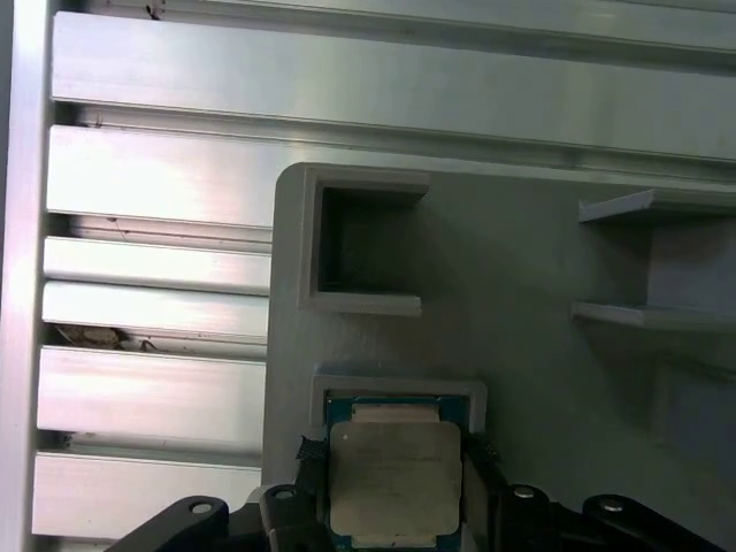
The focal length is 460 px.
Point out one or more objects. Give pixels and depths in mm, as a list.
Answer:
- cpu [396, 476]: 146 mm

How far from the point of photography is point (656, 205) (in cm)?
12.4

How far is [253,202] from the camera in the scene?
163 mm

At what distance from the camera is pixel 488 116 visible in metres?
0.16

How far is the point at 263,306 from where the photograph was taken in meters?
0.16

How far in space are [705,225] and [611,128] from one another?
0.168ft

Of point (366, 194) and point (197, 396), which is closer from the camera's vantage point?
point (366, 194)

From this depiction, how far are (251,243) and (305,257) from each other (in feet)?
0.17

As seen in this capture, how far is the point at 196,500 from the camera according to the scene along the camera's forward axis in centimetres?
10.5

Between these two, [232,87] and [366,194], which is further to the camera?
[232,87]

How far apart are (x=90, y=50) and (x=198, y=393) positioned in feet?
0.42

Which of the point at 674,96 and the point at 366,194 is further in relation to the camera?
the point at 674,96

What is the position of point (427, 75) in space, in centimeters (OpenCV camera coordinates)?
(2.2, -7.4, 16.3)

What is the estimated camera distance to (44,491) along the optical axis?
0.17m

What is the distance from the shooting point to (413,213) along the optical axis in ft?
0.52

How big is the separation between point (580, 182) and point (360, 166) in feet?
0.26

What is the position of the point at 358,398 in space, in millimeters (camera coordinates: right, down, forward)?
(-3, 38, 149)

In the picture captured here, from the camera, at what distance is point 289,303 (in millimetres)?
158
